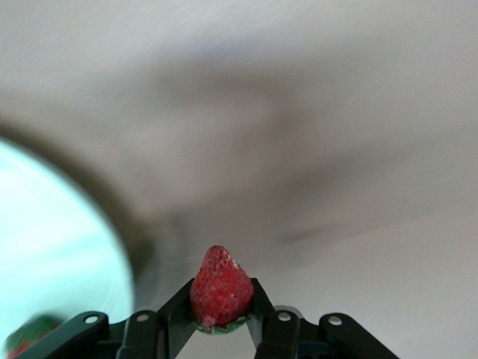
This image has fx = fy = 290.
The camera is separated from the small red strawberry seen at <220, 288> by 12 cm.
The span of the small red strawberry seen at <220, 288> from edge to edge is 3 cm.
